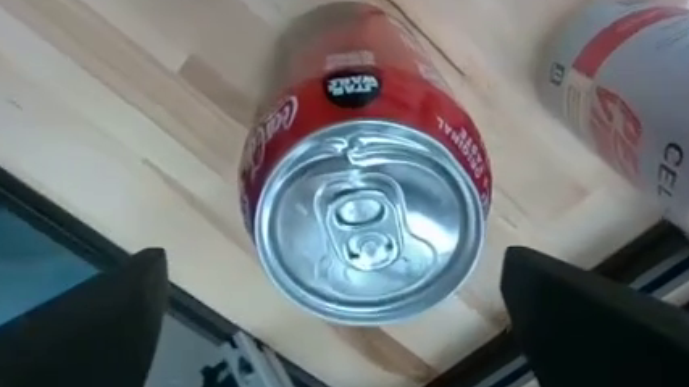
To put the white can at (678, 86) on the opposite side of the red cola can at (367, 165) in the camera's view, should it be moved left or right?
Left.
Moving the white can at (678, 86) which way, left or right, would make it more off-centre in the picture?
Right.
